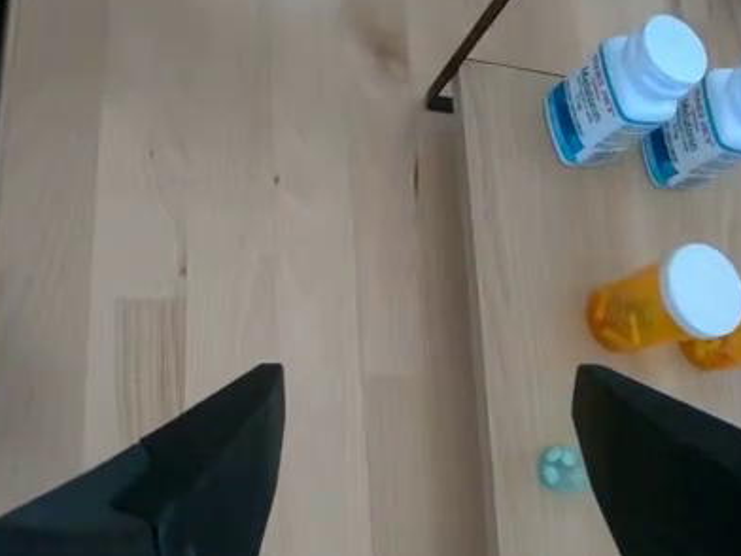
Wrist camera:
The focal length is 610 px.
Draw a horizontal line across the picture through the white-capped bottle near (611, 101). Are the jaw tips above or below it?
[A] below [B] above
[A]
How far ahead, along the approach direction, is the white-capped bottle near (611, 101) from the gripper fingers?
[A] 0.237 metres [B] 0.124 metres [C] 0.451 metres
[A]
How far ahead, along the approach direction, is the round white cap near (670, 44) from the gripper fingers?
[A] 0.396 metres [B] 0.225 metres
[B]
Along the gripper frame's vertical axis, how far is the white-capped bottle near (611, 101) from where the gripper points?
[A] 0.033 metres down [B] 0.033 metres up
[B]
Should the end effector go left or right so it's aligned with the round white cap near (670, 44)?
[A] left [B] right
[B]
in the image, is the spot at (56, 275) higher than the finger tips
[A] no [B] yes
[B]
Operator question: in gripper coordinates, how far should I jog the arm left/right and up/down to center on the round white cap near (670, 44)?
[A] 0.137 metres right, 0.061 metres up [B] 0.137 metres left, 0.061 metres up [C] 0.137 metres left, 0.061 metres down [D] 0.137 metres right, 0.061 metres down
[A]
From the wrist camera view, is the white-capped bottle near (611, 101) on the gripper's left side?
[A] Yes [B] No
[B]
